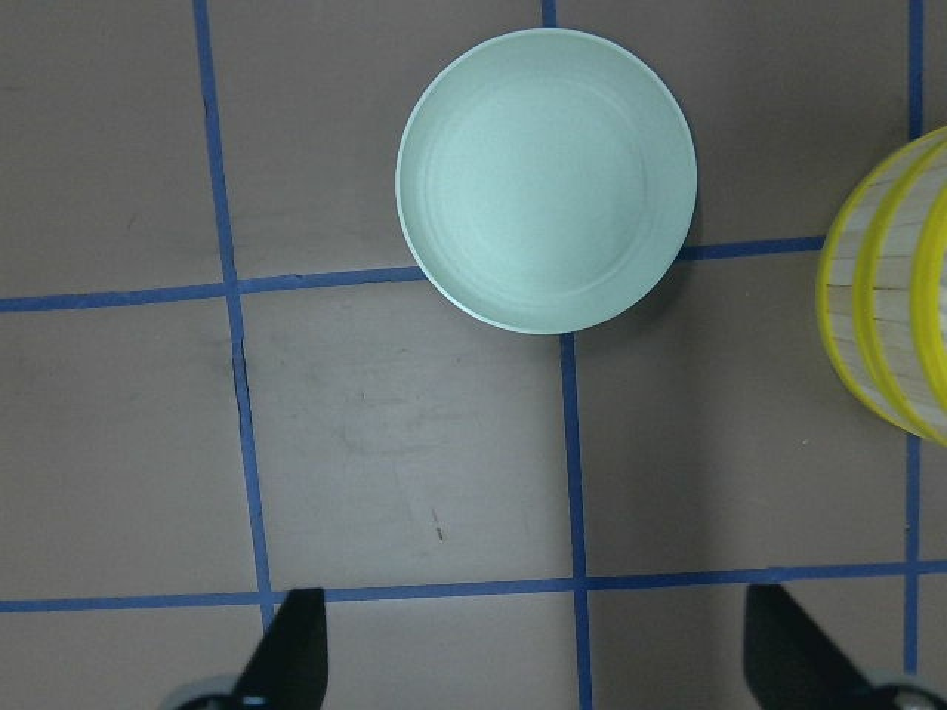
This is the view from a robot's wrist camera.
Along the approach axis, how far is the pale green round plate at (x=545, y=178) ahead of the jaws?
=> Approx. 0.334 m.
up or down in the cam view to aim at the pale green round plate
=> Up.
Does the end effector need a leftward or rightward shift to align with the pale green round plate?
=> Right.
